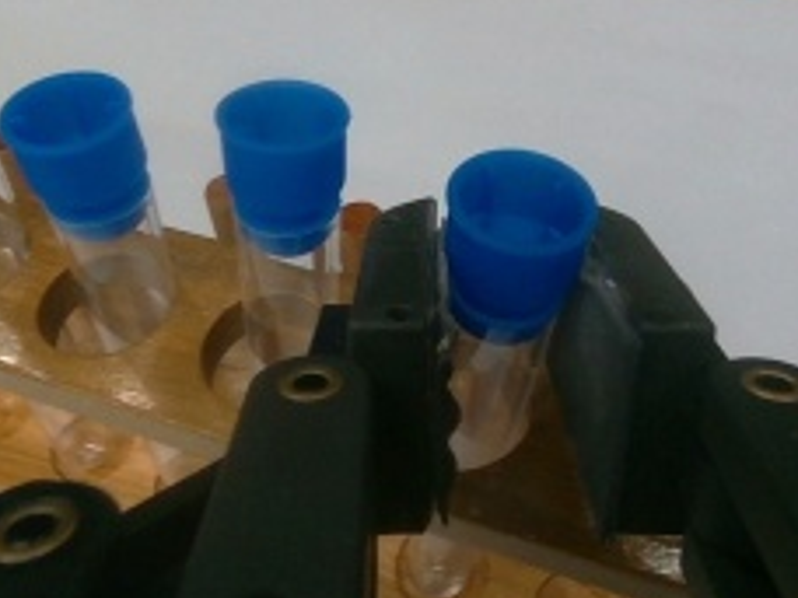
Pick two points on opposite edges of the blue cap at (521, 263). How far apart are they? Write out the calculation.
Physical span ≈ 2.1 cm
Opposite edges: (521, 152), (521, 337)
Span in the image = 337 − 152 = 185 px
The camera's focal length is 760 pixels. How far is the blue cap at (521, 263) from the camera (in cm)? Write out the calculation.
Distance from the camera = focal length × physical span / span in the image = 760 × 2.1 / 185 = 8.6 cm
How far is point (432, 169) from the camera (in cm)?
26.8
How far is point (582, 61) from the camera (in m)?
0.31
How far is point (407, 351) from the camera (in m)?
0.07
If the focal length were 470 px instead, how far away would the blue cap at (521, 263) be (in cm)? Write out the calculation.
Distance from the camera = focal length × physical span / span in the image = 470 × 2.1 / 185 = 5.3 cm
